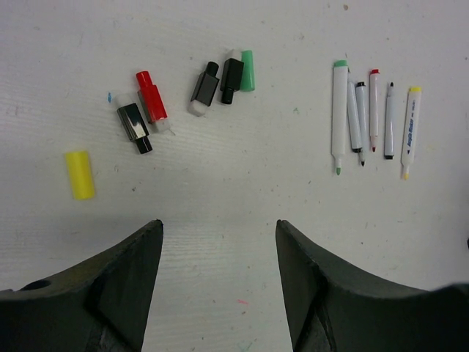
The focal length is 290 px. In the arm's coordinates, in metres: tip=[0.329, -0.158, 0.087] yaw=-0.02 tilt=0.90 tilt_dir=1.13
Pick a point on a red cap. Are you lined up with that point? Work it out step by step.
Red cap: at (155, 111)
Spot straight below the gripper: (180, 205)
Offset right in the picture ≈ -0.021 m
Offset up in the picture ≈ 0.067 m
Picture right, in the arm's axes = (cos(yaw), sin(yaw)) = (cos(-0.02), sin(-0.02)) = (1.000, -0.020)
Picture up, in the arm's axes = (-sin(yaw), cos(yaw)) = (0.020, 1.000)
Move = offset right × picture right + offset up × picture up = -0.021 × (1.000, -0.020) + 0.067 × (0.020, 1.000) = (-0.020, 0.067) m
Target = tip + move = (0.329, -0.158) + (-0.020, 0.067) = (0.309, -0.091) m
Distance to move = √((-0.020)² + 0.067²) = 0.070 m
Lined up (within 0.02 m)? 0.070 ≥ 0.02, so no
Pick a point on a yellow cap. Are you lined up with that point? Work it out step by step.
Yellow cap: at (80, 175)
Spot straight below the gripper: (180, 205)
Offset right in the picture ≈ -0.066 m
Offset up in the picture ≈ 0.024 m
Picture right, in the arm's axes = (cos(yaw), sin(yaw)) = (cos(-0.02), sin(-0.02)) = (1.000, -0.020)
Picture up, in the arm's axes = (-sin(yaw), cos(yaw)) = (0.020, 1.000)
Move = offset right × picture right + offset up × picture up = -0.066 × (1.000, -0.020) + 0.024 × (0.020, 1.000) = (-0.066, 0.025) m
Target = tip + move = (0.329, -0.158) + (-0.066, 0.025) = (0.263, -0.133) m
Distance to move = √((-0.066)² + 0.025²) = 0.071 m
Lined up (within 0.02 m)? 0.071 ≥ 0.02, so no
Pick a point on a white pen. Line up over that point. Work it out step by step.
White pen: at (362, 89)
Spot straight below the gripper: (180, 205)
Offset right in the picture ≈ 0.190 m
Offset up in the picture ≈ 0.110 m
Picture right, in the arm's axes = (cos(yaw), sin(yaw)) = (cos(-0.02), sin(-0.02)) = (1.000, -0.020)
Picture up, in the arm's axes = (-sin(yaw), cos(yaw)) = (0.020, 1.000)
Move = offset right × picture right + offset up × picture up = 0.190 × (1.000, -0.020) + 0.110 × (0.020, 1.000) = (0.192, 0.106) m
Target = tip + move = (0.329, -0.158) + (0.192, 0.106) = (0.521, -0.052) m
Distance to move = √(0.192² + 0.106²) = 0.219 m
Lined up already (within 0.02 m)? 0.219 ≥ 0.02, so no
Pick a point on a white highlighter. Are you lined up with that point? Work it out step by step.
White highlighter: at (341, 69)
Spot straight below the gripper: (180, 205)
Offset right in the picture ≈ 0.158 m
Offset up in the picture ≈ 0.125 m
Picture right, in the arm's axes = (cos(yaw), sin(yaw)) = (cos(-0.02), sin(-0.02)) = (1.000, -0.020)
Picture up, in the arm's axes = (-sin(yaw), cos(yaw)) = (0.020, 1.000)
Move = offset right × picture right + offset up × picture up = 0.158 × (1.000, -0.020) + 0.125 × (0.020, 1.000) = (0.161, 0.122) m
Target = tip + move = (0.329, -0.158) + (0.161, 0.122) = (0.490, -0.036) m
Distance to move = √(0.161² + 0.122²) = 0.202 m
Lined up (within 0.02 m)? 0.202 ≥ 0.02, so no
